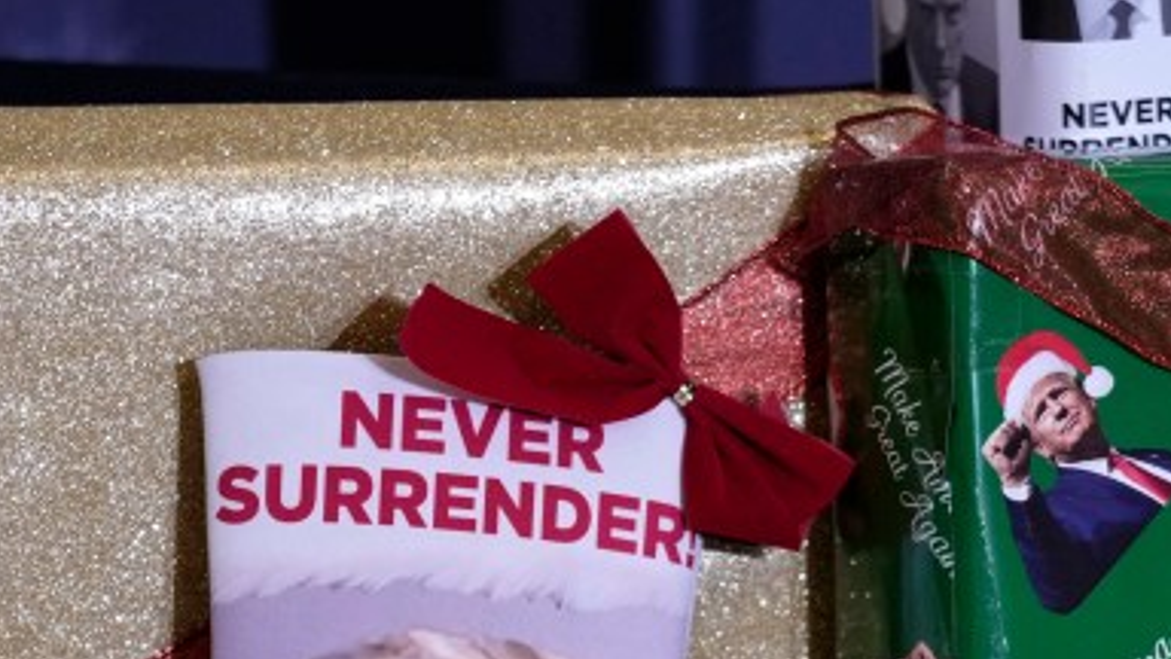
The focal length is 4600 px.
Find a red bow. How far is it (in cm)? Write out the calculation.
Pixel: (632, 379)
Edge pixels: (431, 288), (827, 501)
Apparent size = √((827 − 431)² + (501 − 288)²) = 450 px
True size ≈ 16.0 cm
Distance = focal length × true size ÷ apparent size = 4600 × 16.0 ÷ 450 = 163.6 cm
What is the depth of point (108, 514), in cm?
166.1
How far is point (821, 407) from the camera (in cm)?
170.7
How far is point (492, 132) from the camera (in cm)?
166.9
